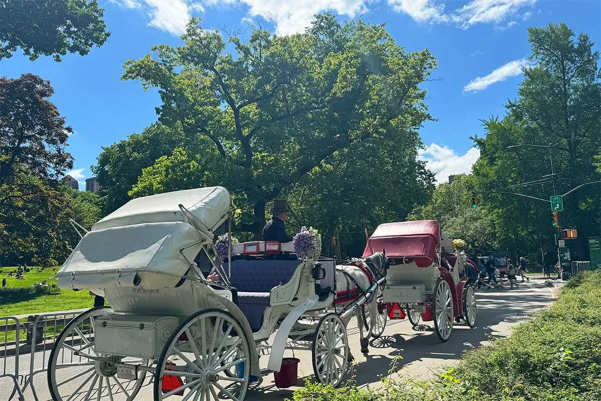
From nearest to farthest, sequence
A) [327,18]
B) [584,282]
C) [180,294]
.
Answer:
[180,294]
[584,282]
[327,18]

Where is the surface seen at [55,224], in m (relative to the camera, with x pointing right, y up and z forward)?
(-12.07, -1.17, 23.39)

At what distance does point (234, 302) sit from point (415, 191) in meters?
22.4

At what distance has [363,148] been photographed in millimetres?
23469

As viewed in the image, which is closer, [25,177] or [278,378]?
[278,378]

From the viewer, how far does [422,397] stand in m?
3.77

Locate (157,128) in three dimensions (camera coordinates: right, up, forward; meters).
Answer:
(-7.19, 3.61, 23.84)

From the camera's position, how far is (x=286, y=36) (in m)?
22.7

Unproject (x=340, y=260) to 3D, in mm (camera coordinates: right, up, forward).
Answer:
(747, -1122, 8891)

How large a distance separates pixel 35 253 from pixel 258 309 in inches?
813

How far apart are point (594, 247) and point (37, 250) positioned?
30.9m

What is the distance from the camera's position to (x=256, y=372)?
17.9 feet

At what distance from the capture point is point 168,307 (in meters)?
5.35

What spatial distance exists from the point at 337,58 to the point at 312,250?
17266mm

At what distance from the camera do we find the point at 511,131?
41.8 m

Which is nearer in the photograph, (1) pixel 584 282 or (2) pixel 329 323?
(2) pixel 329 323

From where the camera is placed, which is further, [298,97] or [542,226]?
[542,226]

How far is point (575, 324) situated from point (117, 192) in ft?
118

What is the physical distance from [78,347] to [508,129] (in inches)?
1593

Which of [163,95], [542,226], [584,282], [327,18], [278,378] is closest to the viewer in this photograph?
[278,378]

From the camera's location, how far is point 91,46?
1636 cm

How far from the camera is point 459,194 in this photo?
64.3 metres

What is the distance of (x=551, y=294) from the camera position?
22344 mm
